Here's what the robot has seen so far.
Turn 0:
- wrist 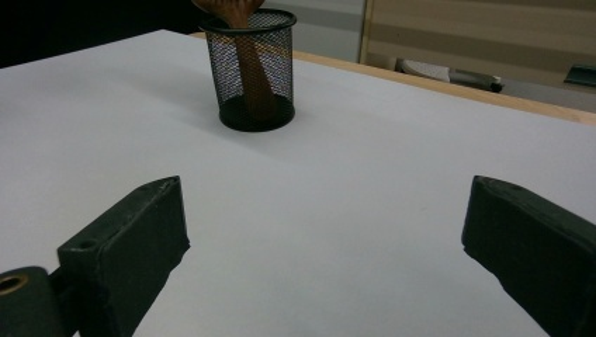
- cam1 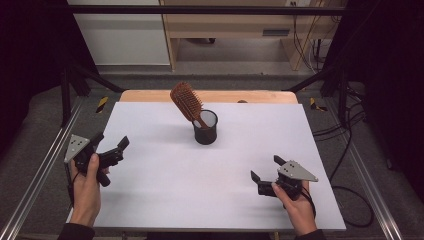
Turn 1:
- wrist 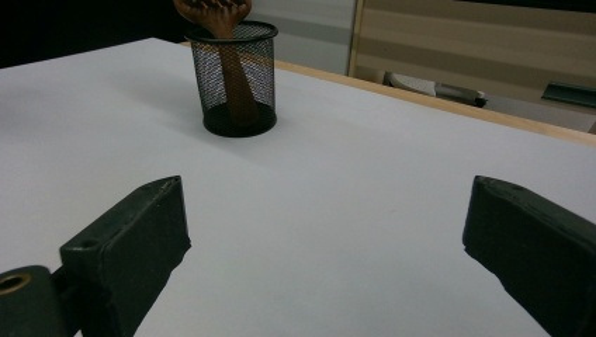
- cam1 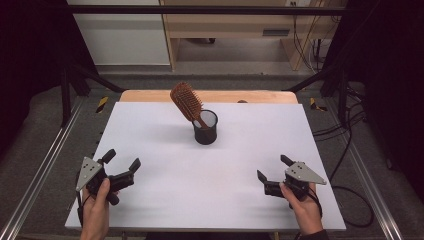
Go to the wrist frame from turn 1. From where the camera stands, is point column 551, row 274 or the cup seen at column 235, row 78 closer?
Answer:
Point column 551, row 274.
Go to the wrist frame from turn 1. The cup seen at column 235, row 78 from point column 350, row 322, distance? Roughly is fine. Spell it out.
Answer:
Twenty-three centimetres.
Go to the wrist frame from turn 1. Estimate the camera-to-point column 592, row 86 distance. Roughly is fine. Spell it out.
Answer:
One hundred seven centimetres.
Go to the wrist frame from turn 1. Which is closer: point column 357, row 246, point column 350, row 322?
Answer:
Point column 350, row 322.
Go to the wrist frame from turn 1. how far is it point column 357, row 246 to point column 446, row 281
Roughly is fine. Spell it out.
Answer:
Six centimetres.
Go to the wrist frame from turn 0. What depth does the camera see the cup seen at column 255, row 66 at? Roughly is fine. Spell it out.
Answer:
Twenty-seven centimetres.
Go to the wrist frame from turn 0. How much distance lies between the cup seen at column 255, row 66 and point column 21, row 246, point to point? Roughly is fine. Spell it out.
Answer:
Twenty-one centimetres.
